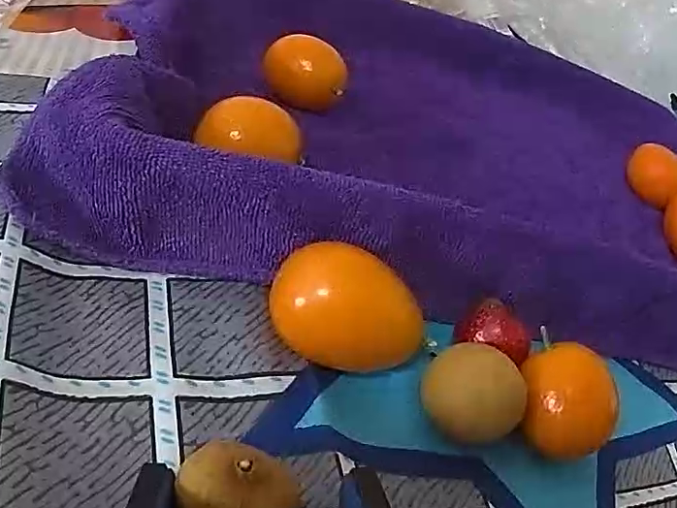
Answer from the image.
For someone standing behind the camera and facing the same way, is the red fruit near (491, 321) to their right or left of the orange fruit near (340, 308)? right
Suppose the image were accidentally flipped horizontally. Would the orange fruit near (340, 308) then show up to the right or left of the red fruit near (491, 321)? right
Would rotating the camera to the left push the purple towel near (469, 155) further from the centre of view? yes
